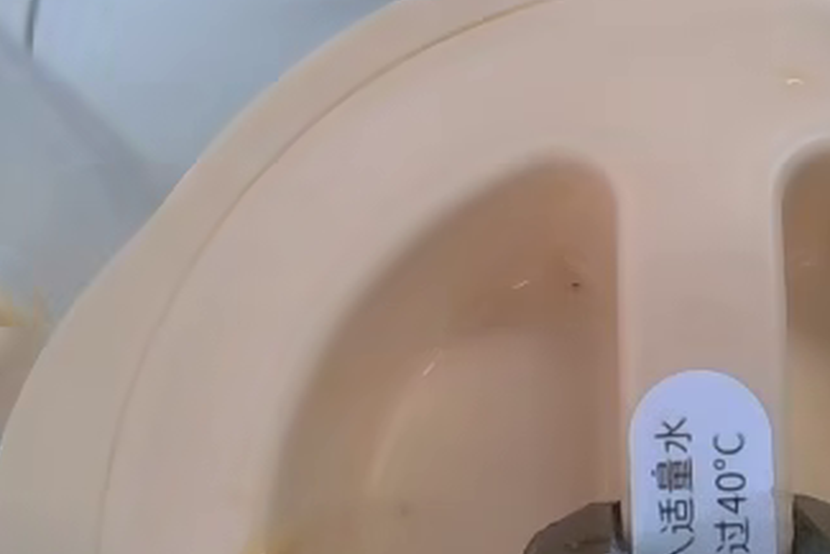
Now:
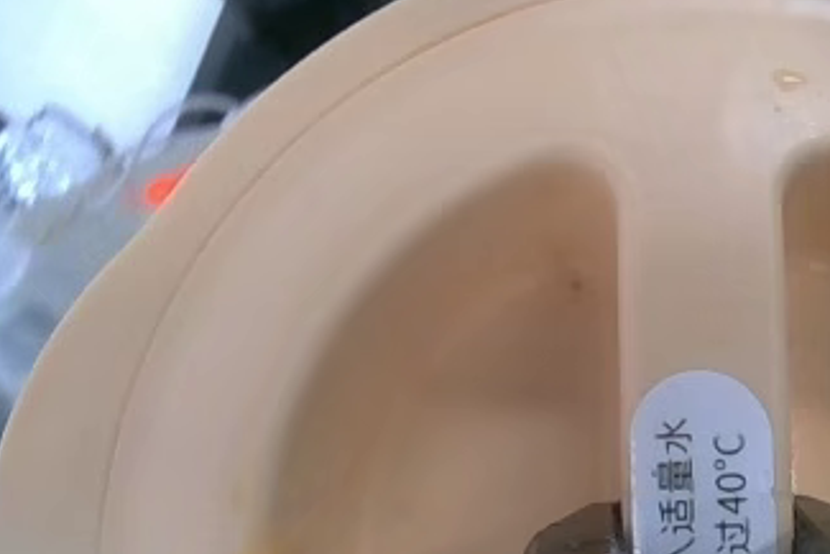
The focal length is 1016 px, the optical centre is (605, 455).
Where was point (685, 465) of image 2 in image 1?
moved
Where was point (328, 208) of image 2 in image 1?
moved
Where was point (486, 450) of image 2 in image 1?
moved
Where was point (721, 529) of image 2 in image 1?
moved
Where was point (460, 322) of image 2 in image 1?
moved
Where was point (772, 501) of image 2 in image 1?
moved
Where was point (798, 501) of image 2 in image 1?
moved
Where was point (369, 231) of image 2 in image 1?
moved
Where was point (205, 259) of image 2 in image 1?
moved
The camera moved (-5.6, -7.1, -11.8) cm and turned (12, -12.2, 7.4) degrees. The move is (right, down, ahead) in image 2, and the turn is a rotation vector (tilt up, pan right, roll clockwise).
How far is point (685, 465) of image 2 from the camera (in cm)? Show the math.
Match in image 1: it moved, so can't triangulate
Depth ≈ 9.1 cm
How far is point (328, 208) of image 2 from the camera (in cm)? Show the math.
Match in image 1: it moved, so can't triangulate
Depth ≈ 10.7 cm
